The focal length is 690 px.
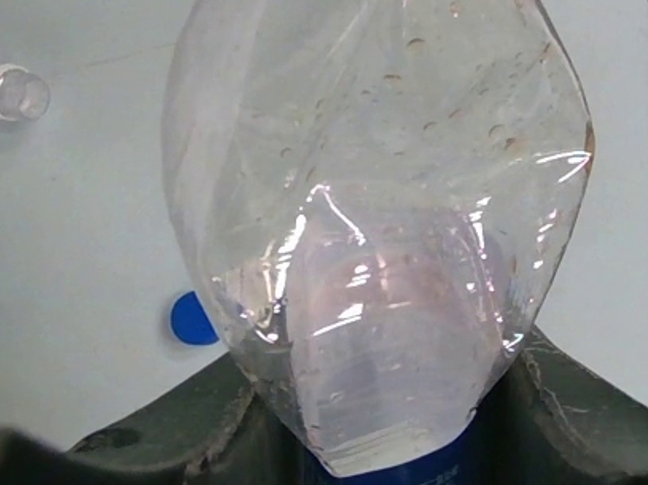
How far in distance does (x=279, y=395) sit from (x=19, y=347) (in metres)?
0.374

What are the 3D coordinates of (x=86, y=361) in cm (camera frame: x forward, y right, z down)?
(40.9, -13.2, 6.7)

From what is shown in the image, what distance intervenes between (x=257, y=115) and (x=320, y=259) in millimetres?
19

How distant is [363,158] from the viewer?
0.271ft

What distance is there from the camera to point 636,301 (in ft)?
1.065

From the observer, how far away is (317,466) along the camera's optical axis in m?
0.095

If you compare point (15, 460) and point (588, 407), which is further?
point (588, 407)

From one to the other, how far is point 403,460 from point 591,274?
270 millimetres

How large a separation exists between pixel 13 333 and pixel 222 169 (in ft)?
1.262

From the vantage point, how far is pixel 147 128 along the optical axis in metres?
0.414

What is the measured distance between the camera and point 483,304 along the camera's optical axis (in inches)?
3.50

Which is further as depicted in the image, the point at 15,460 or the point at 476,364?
the point at 476,364

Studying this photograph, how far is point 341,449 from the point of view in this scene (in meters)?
0.090

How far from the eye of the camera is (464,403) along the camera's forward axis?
9.3 cm

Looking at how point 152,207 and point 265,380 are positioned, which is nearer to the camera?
point 265,380

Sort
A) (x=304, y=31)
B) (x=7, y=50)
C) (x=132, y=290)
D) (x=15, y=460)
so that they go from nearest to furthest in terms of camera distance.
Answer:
(x=15, y=460) → (x=304, y=31) → (x=132, y=290) → (x=7, y=50)

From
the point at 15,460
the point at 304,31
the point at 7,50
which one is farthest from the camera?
the point at 7,50

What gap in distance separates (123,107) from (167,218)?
75 millimetres

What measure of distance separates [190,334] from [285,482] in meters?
0.289

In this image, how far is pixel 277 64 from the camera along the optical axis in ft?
0.263

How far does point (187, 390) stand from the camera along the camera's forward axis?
0.318 ft

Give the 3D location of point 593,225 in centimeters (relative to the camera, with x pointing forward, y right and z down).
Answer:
(33.4, 13.7, -0.9)

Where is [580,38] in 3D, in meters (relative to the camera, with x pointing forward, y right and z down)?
(0.345, 0.136, -0.108)
